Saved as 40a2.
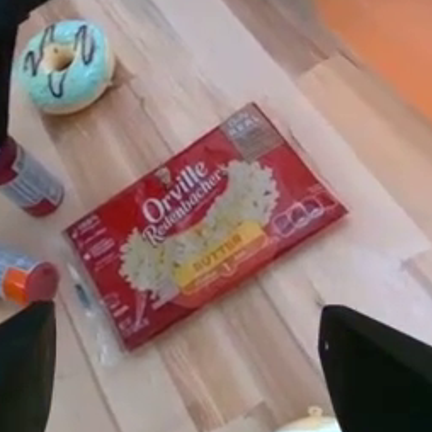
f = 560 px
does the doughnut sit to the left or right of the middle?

left

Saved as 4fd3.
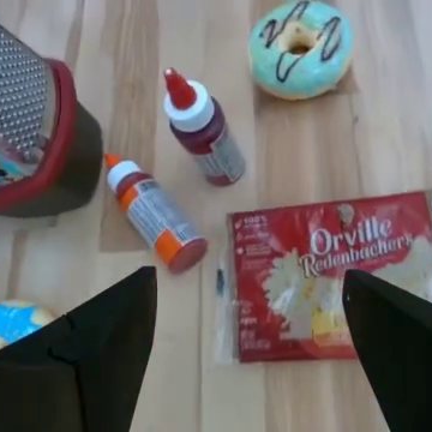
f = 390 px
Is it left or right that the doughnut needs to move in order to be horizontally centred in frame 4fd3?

left

